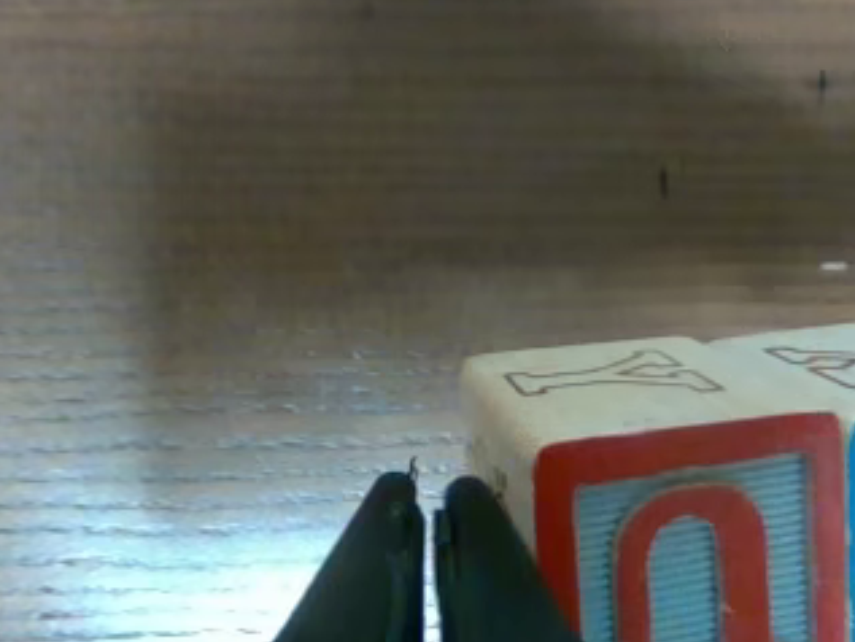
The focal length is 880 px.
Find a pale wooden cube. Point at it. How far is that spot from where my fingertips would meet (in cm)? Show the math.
Where the fingertips would meet: pixel (426, 522), depth ≈ 9.5 cm
Pale wooden cube: pixel (664, 478), depth ≈ 7.6 cm
Ahead = object depth − fingertip depth = 7.6 − 9.5 = -1.9 cm
Right of the fingertips ≈ 2.1 cm
Down from the fingertips ≈ -1.1 cm
Total distance = √(ahead² + right² + down²) = √((-1.9)² + 2.1² + (-1.1)²) = 3.0 cm
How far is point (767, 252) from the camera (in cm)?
16.5
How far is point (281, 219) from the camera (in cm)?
15.0
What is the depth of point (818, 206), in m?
0.167
